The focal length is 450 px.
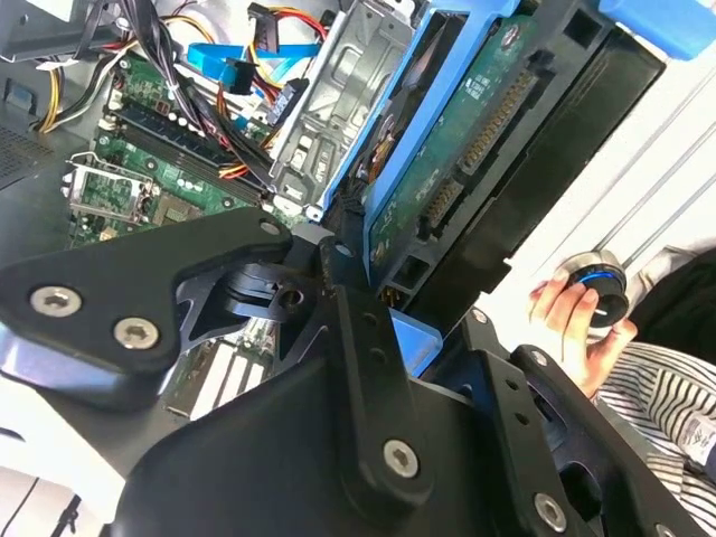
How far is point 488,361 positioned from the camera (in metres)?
0.097

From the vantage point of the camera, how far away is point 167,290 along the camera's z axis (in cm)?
7.5

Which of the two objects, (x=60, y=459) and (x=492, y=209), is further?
(x=492, y=209)

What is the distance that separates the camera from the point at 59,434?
60 millimetres

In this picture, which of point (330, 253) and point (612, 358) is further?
point (612, 358)

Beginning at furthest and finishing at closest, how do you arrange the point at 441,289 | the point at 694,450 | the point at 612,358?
the point at 694,450 > the point at 612,358 > the point at 441,289

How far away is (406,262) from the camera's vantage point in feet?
0.373

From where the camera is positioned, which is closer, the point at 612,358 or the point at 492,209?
the point at 492,209

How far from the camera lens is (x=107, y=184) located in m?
0.413

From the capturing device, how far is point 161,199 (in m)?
0.419

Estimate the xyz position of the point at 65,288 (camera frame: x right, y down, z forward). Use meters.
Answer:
(-0.043, 0.003, 0.066)

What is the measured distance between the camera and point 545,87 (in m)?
0.089

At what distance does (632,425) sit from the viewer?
774 millimetres

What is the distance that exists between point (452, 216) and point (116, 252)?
71 mm

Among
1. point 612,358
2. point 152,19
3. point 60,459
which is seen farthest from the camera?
point 612,358

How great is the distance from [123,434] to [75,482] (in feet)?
0.033

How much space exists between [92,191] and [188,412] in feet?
0.764

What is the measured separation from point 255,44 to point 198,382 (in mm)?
351

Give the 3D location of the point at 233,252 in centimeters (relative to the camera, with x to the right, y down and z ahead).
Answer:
(-2.6, -0.3, 9.3)

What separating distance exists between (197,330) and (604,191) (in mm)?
436

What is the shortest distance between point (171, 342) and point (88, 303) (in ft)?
0.044

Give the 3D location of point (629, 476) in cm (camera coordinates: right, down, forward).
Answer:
(5.3, 4.0, 8.5)

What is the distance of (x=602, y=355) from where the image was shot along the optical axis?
1.510ft
